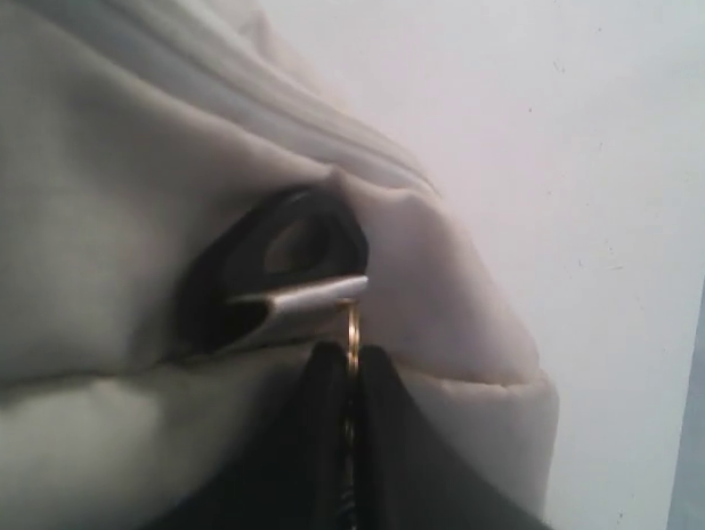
**What's the z-distance of the point at (665, 160) from the camera?**
Its depth is about 540mm.

**What's the z-distance of the point at (580, 291) from the camera?**
Its depth is about 430mm.

**What's the z-distance of the point at (630, 280) from the camera?**
Its depth is about 478mm.

